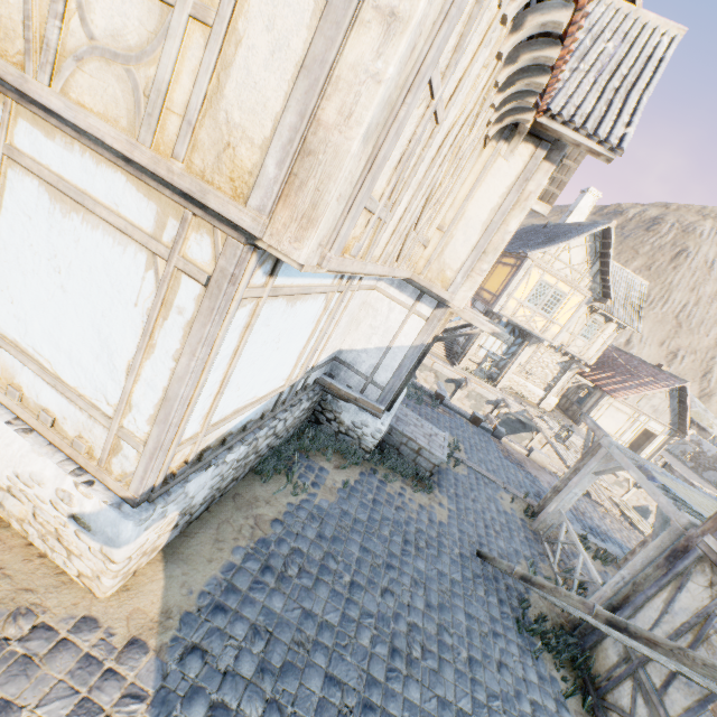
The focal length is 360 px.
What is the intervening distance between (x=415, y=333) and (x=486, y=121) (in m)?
3.80

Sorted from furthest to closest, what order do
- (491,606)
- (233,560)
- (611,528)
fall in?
(611,528) > (491,606) > (233,560)

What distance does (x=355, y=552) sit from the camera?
5.81 meters

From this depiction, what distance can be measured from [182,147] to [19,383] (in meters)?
3.18

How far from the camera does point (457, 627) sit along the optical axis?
5547 mm

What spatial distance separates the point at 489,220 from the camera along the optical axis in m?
6.14

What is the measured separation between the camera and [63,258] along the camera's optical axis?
3256mm

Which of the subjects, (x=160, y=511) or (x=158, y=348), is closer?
(x=158, y=348)

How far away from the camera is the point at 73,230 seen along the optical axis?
124 inches

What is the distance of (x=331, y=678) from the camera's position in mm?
4090

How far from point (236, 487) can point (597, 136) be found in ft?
24.7

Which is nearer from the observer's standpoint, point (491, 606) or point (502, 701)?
point (502, 701)

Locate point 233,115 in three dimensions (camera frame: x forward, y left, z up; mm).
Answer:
(2354, 820, 1592)

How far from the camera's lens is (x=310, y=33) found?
212 centimetres

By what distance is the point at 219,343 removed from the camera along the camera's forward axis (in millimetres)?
3123

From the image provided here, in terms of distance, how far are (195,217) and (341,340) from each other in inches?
195

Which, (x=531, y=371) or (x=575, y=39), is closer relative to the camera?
(x=575, y=39)

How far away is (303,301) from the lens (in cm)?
443

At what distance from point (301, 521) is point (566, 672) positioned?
4984 mm

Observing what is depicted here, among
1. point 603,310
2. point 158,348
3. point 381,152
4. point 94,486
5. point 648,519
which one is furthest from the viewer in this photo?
point 648,519

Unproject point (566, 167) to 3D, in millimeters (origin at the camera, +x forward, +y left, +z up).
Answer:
(8781, -5090, 4679)

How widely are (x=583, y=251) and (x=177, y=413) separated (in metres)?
20.2

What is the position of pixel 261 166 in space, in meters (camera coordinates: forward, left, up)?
(2.33, 0.63, 1.25)
